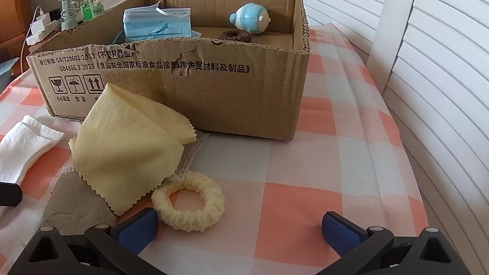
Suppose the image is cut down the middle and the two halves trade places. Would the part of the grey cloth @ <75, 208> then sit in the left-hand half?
no

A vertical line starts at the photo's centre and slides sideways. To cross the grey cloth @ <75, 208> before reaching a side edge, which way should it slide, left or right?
left

